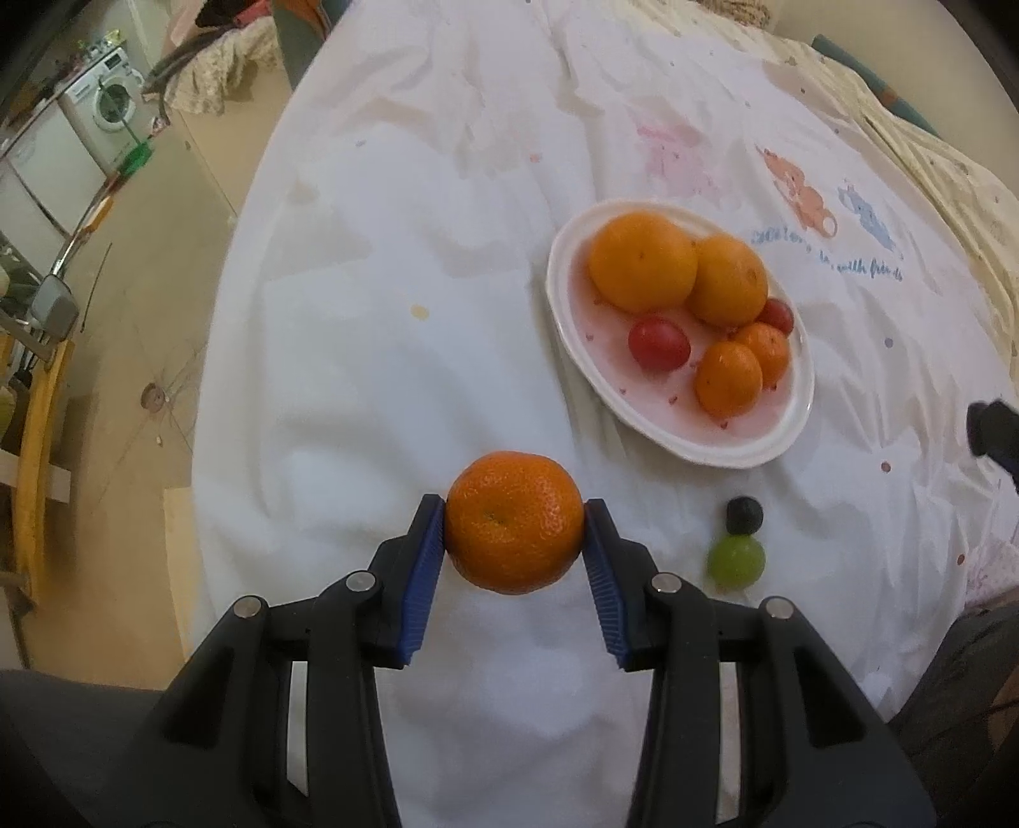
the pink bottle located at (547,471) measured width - Not found.
